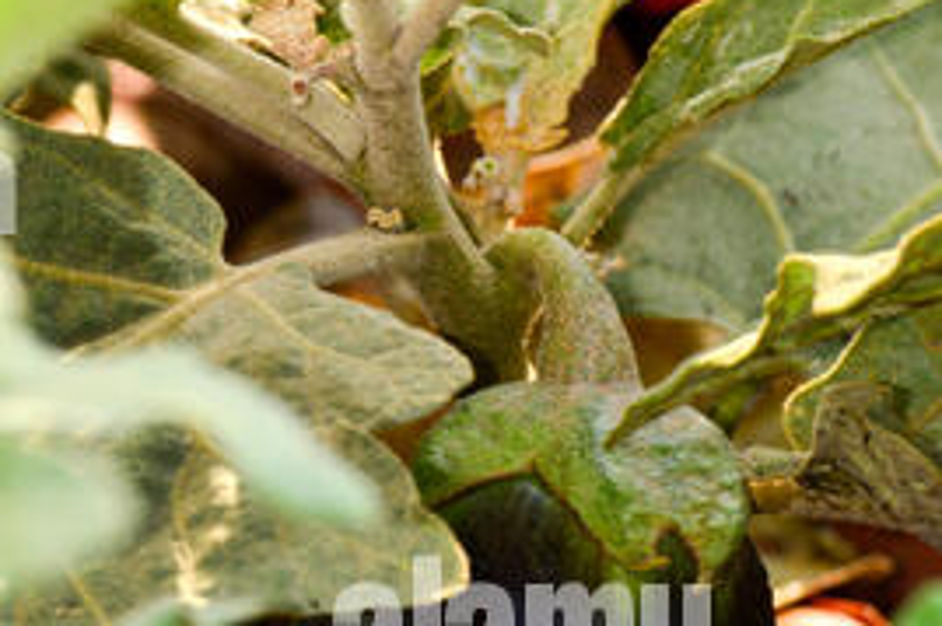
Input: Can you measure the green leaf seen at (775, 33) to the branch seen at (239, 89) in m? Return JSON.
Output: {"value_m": 0.119}
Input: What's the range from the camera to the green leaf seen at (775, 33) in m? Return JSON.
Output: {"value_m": 0.671}
